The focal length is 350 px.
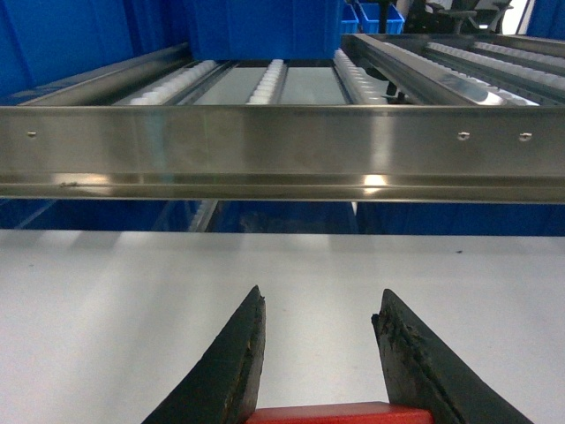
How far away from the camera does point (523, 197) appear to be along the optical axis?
0.376m

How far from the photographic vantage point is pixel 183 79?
602 millimetres

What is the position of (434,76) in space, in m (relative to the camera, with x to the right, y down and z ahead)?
(0.206, -0.207, 0.509)

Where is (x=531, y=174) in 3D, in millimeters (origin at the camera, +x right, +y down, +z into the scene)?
(241, -46, 357)

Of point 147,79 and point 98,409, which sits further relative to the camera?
point 147,79

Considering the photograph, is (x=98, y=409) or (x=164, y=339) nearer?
(x=98, y=409)

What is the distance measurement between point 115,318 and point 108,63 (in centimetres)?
47.0

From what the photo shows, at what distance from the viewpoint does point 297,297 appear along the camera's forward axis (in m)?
0.385

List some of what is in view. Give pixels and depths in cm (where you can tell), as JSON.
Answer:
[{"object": "large blue bin", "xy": [265, 26]}, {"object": "white tabletop", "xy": [107, 301], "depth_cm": 38.3}, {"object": "magnetic block", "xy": [340, 413]}]

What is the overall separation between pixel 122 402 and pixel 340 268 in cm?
25.2

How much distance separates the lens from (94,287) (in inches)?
15.66

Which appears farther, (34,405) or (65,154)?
(65,154)

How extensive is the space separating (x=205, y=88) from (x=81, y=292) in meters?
0.425

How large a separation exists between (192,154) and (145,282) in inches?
6.34

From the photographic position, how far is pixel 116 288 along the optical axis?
0.396 m

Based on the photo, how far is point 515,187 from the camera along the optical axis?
0.367 meters

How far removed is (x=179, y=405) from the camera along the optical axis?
0.201ft

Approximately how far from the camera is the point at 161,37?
2.560 ft
